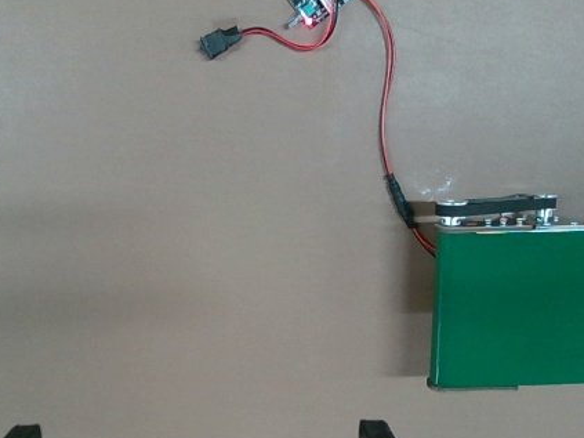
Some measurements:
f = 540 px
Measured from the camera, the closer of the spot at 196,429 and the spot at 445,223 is the spot at 445,223.
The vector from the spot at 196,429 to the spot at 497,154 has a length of 42.6 cm.
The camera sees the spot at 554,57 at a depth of 54.0 cm.
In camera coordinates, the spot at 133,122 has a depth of 50.9 cm.
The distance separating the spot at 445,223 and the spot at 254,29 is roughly 25.0 cm.
